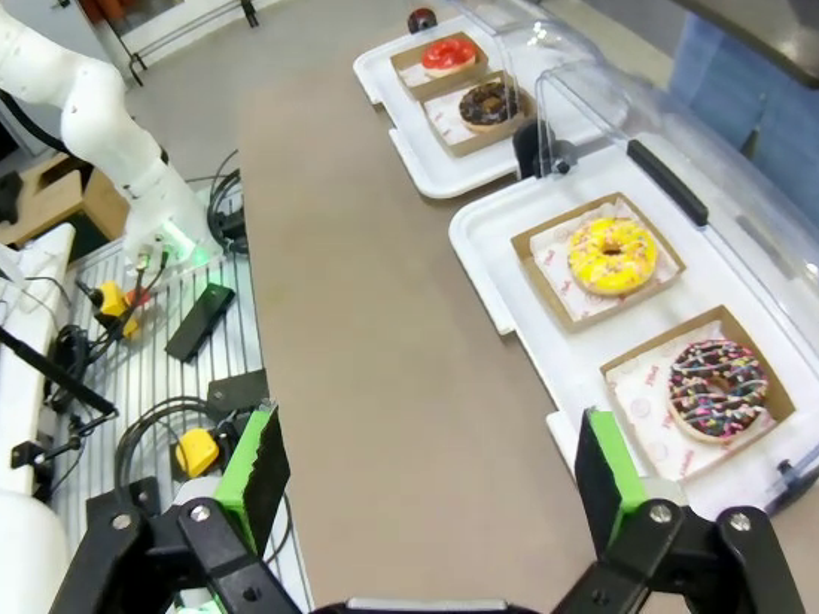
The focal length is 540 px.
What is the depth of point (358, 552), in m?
0.444
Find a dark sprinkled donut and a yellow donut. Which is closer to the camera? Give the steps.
Dark sprinkled donut: pixel (492, 103), depth ≈ 74.3 cm
Yellow donut: pixel (611, 249), depth ≈ 52.9 cm
Depths: 52.9 < 74.3
Closer to the camera: yellow donut
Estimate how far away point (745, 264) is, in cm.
30.0
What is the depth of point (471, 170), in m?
0.690
